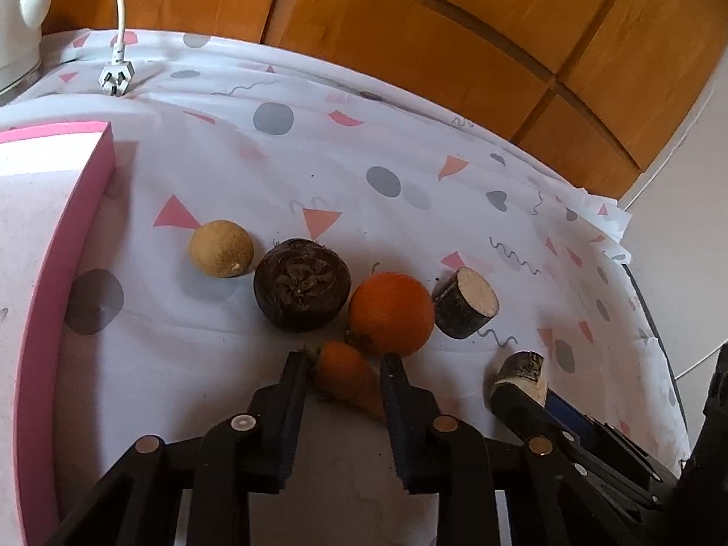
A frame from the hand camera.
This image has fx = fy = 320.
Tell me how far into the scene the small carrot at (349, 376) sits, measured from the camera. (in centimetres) Approximately 11.6 centimetres.
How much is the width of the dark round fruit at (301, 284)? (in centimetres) Approximately 4.0 centimetres.
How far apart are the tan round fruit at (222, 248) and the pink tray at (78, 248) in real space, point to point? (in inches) Approximately 2.7 inches.
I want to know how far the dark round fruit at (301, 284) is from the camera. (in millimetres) Approximately 128 millimetres.
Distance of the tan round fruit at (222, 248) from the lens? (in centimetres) Approximately 12.6 centimetres.
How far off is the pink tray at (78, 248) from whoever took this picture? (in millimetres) Approximately 105 millimetres.
